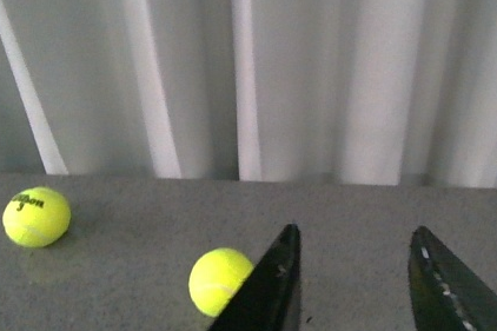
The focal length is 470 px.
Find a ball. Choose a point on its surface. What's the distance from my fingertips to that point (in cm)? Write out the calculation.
Where the fingertips would meet: at (344, 238), depth ≈ 10.0 cm
Ball: at (222, 269), depth ≈ 46.0 cm
Forward = object depth - fingertip depth = 46.0 - 10.0 = 36.0 cm
Right of the fingertips ≈ -9.2 cm
Down from the fingertips ≈ 11.1 cm
Straight-line distance = √(forward² + right² + down²) = √(36.0² + (-9.2)² + 11.1²) = 38.8 cm
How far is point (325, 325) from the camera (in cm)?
48.1
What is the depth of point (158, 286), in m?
0.515
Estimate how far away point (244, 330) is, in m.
0.068
